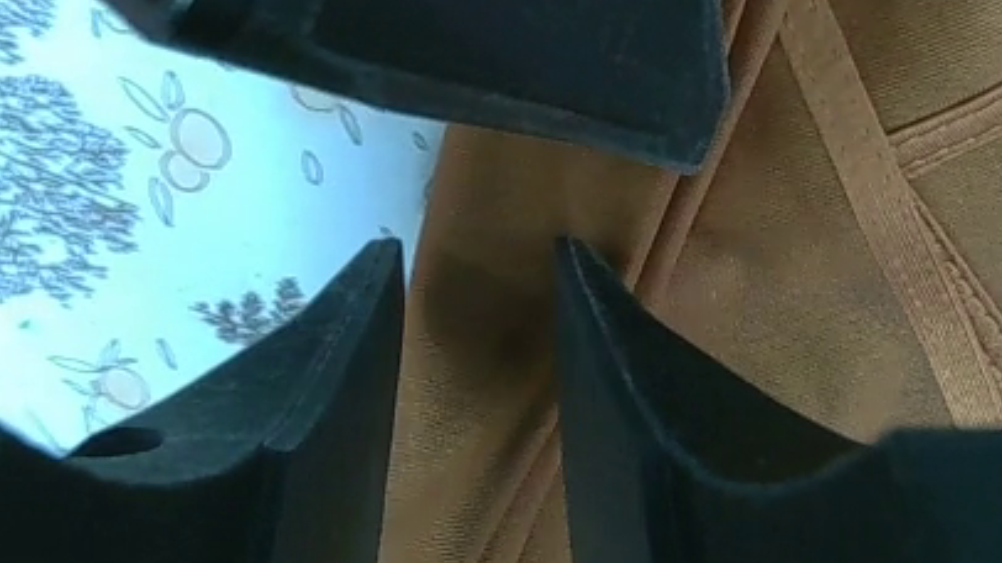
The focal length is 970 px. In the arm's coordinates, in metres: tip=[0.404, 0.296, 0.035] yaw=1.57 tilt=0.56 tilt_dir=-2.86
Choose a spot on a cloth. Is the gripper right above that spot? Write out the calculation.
Cloth: at (973, 206)
Going straight down, the gripper lands at: (482, 245)
Gap right in the image ≈ 0.075 m
Gap up in the image ≈ 0.007 m
Image right, in the arm's axes = (cos(yaw), sin(yaw)) = (cos(1.57), sin(1.57)) = (0.001, 1.000)
Image up, in the arm's axes = (-sin(yaw), cos(yaw)) = (-1.000, 0.001)
Move = gap right × image right + gap up × image up = 0.075 × (0.001, 1.000) + 0.007 × (-1.000, 0.001) = (-0.007, 0.075) m
Target = tip + move = (0.404, 0.296) + (-0.007, 0.075) = (0.397, 0.371) m
Length of the move = √((-0.007)² + 0.075²) = 0.075 m
Lined up (within 0.02 m)? 0.075 ≥ 0.02, so no
